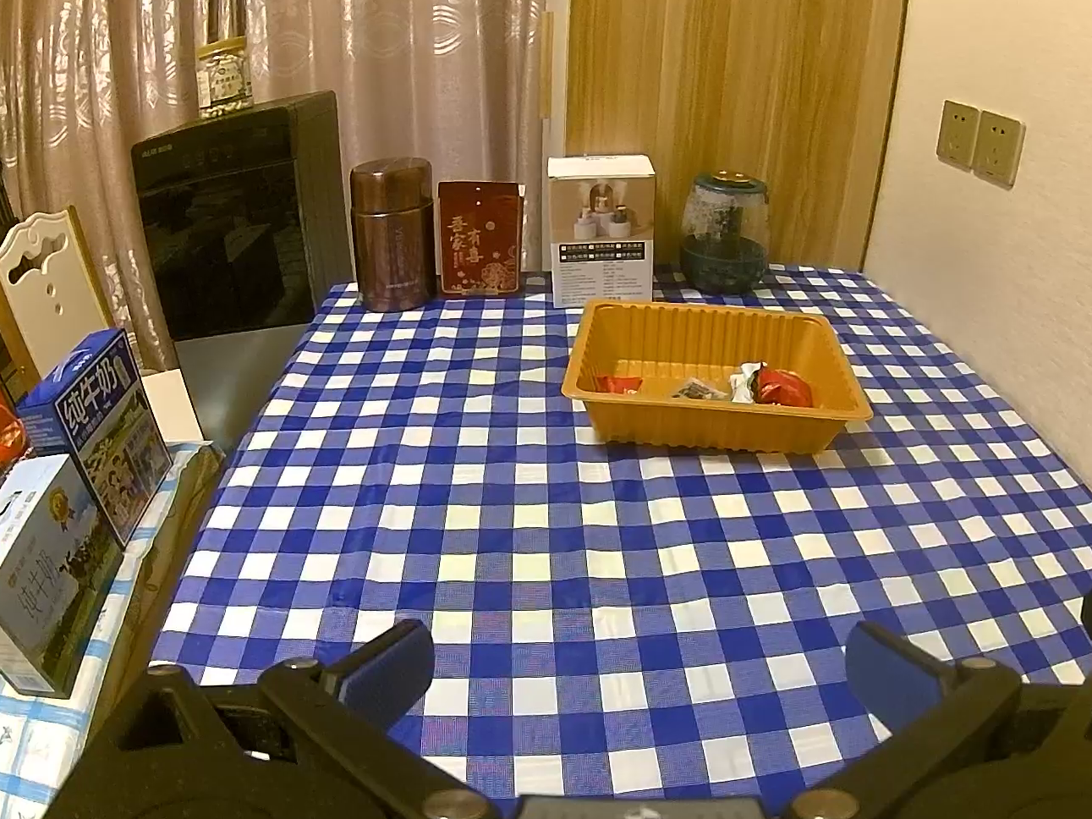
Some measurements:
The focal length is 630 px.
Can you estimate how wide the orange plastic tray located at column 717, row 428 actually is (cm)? 27.1 cm
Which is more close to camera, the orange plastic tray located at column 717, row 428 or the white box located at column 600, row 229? The orange plastic tray
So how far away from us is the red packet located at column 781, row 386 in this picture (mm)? 614 mm
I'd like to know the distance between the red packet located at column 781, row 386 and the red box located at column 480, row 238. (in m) 0.433 m
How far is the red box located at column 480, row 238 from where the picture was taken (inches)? 30.0 in
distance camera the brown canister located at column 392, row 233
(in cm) 71.4 cm
